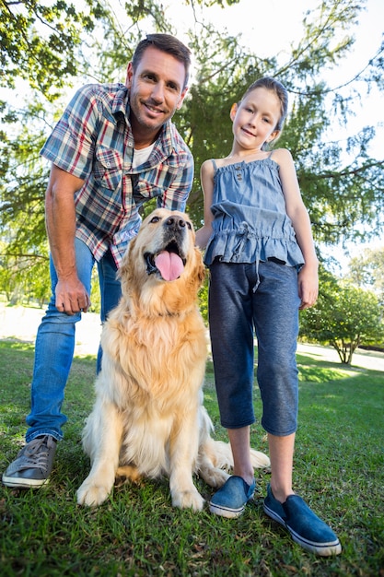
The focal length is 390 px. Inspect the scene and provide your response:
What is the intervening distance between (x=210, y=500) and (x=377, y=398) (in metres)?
9.25

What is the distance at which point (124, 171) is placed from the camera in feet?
9.18

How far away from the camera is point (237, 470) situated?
88.0 inches

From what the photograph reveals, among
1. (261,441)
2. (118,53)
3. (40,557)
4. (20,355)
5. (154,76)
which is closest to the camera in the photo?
(40,557)

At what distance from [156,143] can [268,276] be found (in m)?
1.47

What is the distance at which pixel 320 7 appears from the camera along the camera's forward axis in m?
8.13

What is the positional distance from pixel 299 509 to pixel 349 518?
44 cm

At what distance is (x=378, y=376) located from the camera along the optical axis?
15922 millimetres

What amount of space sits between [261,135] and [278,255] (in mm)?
841

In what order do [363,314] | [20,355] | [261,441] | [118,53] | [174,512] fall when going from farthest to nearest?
[363,314] > [20,355] > [118,53] > [261,441] > [174,512]

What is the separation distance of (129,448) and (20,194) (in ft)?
22.5

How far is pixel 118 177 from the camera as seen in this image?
9.07 ft

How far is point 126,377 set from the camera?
2234mm

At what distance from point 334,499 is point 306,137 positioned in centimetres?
729

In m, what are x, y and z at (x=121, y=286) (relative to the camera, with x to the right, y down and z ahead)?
(-0.50, -0.02, 2.76)

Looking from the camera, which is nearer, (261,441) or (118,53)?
(261,441)

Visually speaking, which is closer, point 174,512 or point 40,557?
point 40,557

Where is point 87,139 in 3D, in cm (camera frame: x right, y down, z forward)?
(-70, -100, 262)

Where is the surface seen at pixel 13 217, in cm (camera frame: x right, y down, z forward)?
(-361, -142, 782)

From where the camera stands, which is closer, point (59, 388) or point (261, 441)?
point (59, 388)

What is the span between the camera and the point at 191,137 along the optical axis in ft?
25.4

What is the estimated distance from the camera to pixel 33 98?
8.26 meters

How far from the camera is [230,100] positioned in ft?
25.2
